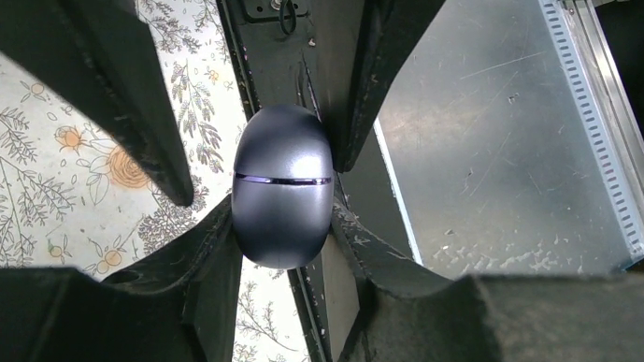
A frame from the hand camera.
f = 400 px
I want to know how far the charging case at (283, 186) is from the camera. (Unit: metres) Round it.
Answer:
around 0.10 metres
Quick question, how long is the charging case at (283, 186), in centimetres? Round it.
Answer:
around 5 centimetres
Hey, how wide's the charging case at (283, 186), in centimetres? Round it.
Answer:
around 3 centimetres
